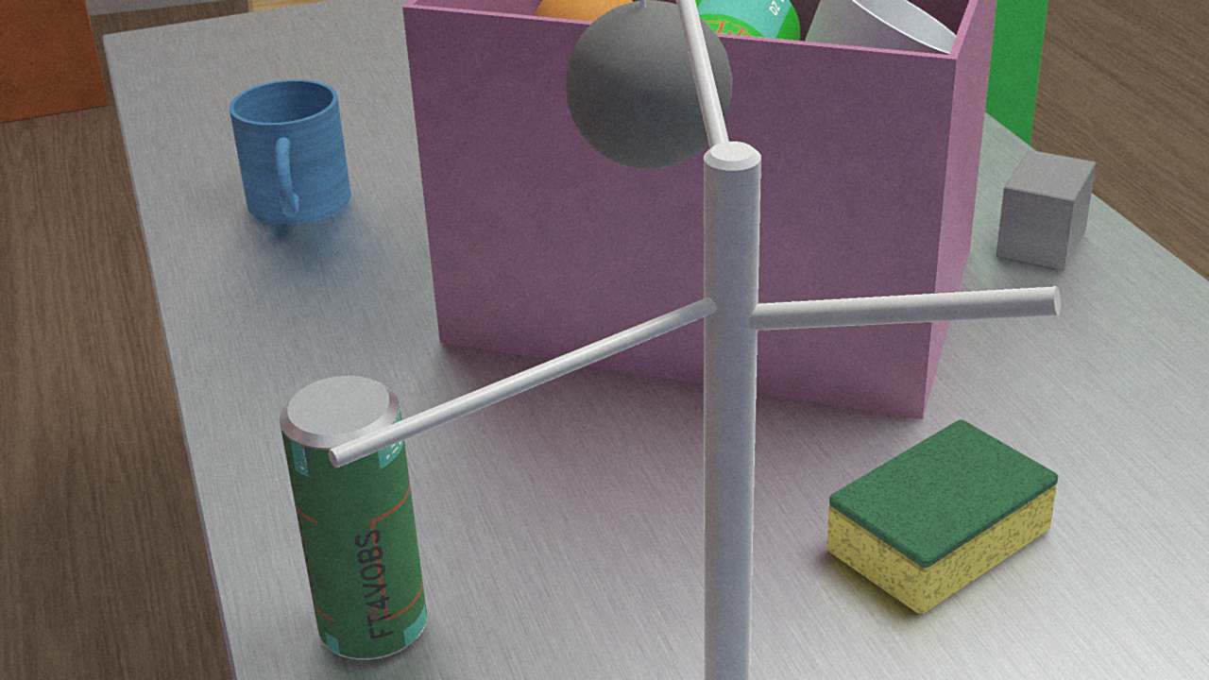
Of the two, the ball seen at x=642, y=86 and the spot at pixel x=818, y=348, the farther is the spot at pixel x=818, y=348.
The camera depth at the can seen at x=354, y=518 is 69.8 cm.
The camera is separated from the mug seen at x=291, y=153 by 108.6 cm.
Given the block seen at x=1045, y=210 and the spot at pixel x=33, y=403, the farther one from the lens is the spot at pixel x=33, y=403.
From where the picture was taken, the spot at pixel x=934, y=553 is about 74.5 cm away.
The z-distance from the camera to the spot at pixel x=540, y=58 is 85.0 cm.
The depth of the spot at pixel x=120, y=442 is 198.7 cm.
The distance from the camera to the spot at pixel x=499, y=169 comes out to 89.7 cm.
